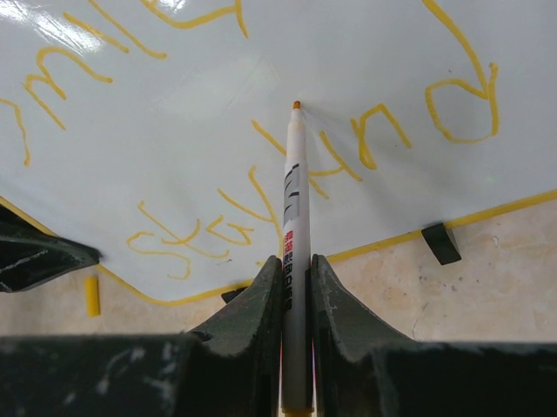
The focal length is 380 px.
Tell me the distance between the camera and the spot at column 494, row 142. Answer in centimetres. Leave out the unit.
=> 16.9
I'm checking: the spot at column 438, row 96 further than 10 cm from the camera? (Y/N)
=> Y.
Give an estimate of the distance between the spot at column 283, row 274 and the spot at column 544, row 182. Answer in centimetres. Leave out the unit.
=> 14.9
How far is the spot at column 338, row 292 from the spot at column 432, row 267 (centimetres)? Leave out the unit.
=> 16.4
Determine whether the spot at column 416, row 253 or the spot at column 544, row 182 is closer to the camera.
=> spot at column 544, row 182
